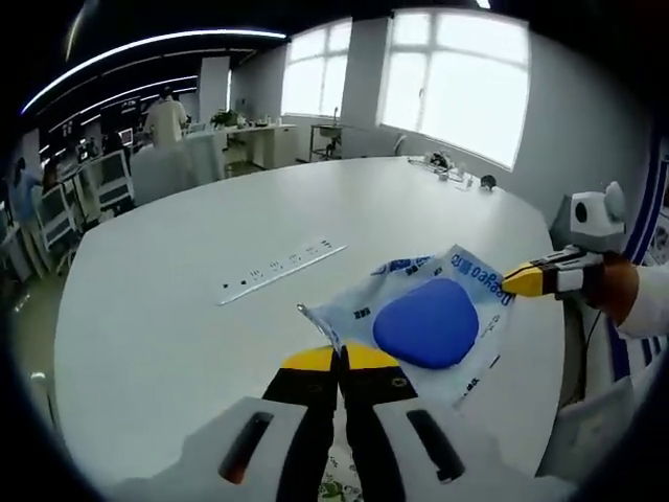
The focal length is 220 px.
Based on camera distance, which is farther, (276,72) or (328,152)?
(276,72)

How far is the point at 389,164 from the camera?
1219mm

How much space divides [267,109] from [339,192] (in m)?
4.803

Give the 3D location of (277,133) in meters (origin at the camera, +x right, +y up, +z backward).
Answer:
(-0.942, 1.719, -2.871)

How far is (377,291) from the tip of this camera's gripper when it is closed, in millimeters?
66

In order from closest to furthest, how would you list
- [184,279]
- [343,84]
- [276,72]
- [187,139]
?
[184,279], [187,139], [343,84], [276,72]

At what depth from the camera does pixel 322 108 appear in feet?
10.145

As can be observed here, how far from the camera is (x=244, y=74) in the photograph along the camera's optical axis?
4.255 metres

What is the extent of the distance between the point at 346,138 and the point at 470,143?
55.39 inches

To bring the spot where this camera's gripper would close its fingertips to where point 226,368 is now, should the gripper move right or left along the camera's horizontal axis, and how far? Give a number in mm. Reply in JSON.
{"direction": "left", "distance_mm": 147}

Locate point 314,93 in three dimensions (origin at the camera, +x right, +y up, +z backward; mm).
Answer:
(-455, 2650, -3075)

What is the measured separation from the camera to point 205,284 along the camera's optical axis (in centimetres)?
33.8

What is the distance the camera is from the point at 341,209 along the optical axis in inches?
24.98

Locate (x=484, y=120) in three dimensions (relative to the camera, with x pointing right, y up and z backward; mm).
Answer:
(1453, 1292, -1594)

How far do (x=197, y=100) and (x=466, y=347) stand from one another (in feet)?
20.702

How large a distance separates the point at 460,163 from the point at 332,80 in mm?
2531

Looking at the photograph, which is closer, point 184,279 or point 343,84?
point 184,279

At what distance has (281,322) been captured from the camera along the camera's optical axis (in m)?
0.306

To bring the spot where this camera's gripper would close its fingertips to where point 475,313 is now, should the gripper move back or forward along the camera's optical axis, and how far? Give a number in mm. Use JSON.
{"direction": "forward", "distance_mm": 47}

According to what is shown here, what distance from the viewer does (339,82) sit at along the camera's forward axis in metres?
2.663

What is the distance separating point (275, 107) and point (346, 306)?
16.514 ft

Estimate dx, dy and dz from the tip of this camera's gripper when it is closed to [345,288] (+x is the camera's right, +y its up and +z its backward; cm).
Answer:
(1.1, -1.8, -25.6)

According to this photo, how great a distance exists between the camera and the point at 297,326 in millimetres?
305

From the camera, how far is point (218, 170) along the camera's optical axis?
2.950 feet

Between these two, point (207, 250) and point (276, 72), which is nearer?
point (207, 250)

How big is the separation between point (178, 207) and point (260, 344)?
22.46 inches

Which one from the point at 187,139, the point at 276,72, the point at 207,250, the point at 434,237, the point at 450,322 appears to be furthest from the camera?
the point at 276,72
